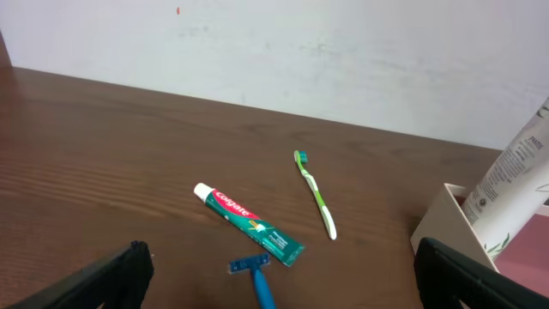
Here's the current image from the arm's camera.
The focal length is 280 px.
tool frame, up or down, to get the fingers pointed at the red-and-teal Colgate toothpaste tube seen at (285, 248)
down
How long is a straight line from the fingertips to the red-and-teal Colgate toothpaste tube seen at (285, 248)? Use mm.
207 mm
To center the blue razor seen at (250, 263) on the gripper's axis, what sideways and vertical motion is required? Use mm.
left: 26 mm and down: 149 mm
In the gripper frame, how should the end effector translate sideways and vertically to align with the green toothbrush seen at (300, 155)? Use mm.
right: 38 mm and down: 128 mm
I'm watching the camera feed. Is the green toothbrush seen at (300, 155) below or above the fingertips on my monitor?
above
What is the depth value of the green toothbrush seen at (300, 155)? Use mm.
453 mm
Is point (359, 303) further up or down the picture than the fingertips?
down
